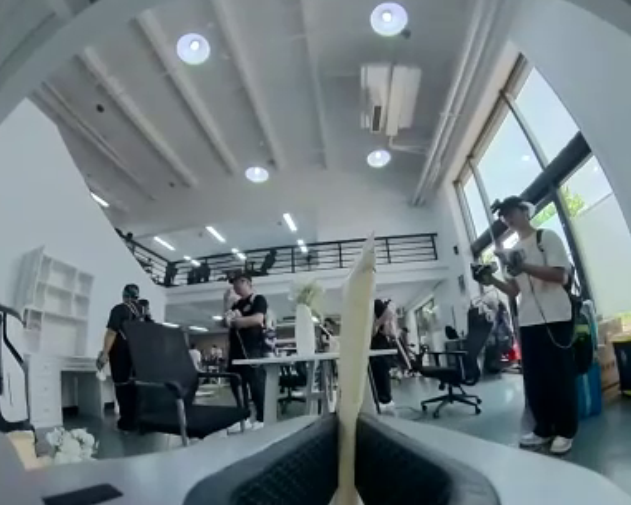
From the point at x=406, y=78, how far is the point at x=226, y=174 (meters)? about 5.35 metres
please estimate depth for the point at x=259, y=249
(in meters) about 7.23 metres
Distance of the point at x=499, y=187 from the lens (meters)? about 3.56 metres
